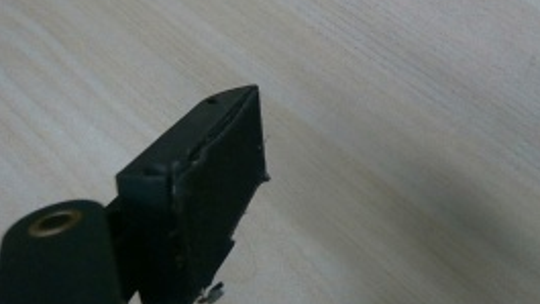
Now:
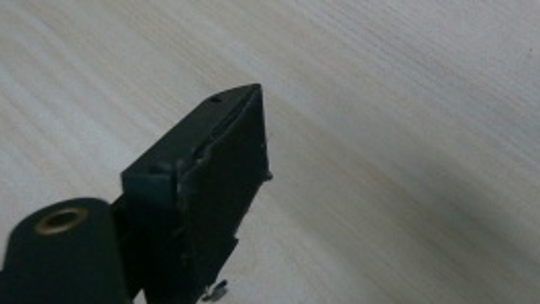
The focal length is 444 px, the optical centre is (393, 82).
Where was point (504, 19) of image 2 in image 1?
[506, 26]
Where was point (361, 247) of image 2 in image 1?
[362, 256]
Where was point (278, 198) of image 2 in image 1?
[277, 206]
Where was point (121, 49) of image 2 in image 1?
[121, 55]
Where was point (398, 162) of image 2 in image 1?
[399, 170]
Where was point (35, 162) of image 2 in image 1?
[35, 168]
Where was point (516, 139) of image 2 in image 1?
[518, 148]
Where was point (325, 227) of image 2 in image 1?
[325, 236]
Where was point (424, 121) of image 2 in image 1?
[426, 129]
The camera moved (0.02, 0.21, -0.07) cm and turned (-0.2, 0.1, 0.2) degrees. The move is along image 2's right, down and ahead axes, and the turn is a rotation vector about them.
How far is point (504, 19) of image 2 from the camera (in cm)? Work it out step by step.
Same point in image 1: (506, 26)
Lens distortion: small
Corrected for the turn = (506, 26) rotated by (0.2, -0.1, -0.2) degrees = (505, 24)
Disparity in y = 24 − 19 = 5 px, too small to triangulate
Depth ≈ 16.0 cm
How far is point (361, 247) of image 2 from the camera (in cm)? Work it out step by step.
Same point in image 1: (362, 256)
Lens distortion: small
Corrected for the turn = (362, 256) rotated by (0.2, -0.1, -0.2) degrees = (362, 254)
Disparity in y = 254 − 247 = 7 px, too small to triangulate
Depth ≈ 14.0 cm
